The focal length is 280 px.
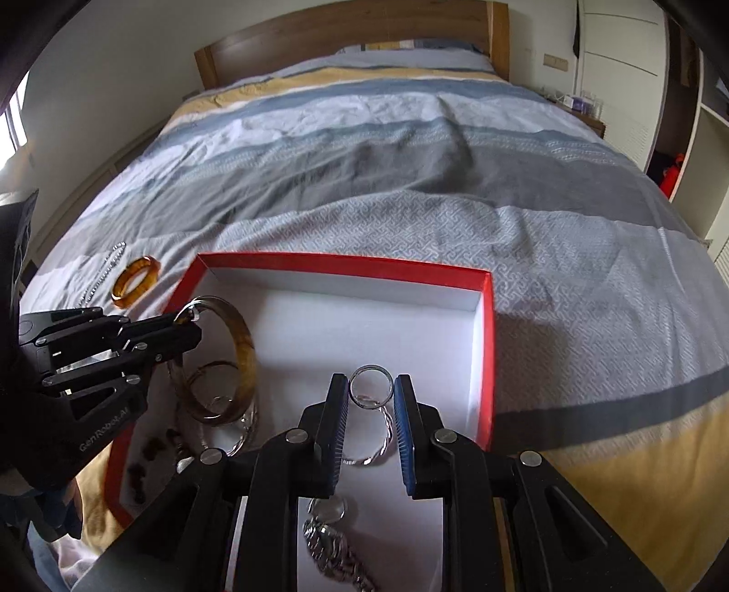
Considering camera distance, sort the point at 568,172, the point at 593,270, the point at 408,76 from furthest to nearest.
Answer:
the point at 408,76
the point at 568,172
the point at 593,270

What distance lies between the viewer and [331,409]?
0.093m

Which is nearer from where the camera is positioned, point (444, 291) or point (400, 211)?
point (444, 291)

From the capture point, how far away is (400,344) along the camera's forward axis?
0.543 feet

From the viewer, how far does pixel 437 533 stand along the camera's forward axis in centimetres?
10.5

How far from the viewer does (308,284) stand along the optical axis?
0.184m

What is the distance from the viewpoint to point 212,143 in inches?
21.10

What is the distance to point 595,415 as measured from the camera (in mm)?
117

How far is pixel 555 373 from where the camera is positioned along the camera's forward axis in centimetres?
13.7

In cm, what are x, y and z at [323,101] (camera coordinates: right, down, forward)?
(-13.2, -57.3, 60.6)

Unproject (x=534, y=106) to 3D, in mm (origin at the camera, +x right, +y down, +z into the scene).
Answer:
(411, -516, 477)

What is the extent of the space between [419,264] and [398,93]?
70.1cm

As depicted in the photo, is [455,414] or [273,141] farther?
[273,141]

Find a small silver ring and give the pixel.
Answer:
(372, 387)

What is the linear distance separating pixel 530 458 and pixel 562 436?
82 mm

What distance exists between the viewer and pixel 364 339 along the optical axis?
17.0 cm

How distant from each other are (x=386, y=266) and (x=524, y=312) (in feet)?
0.309
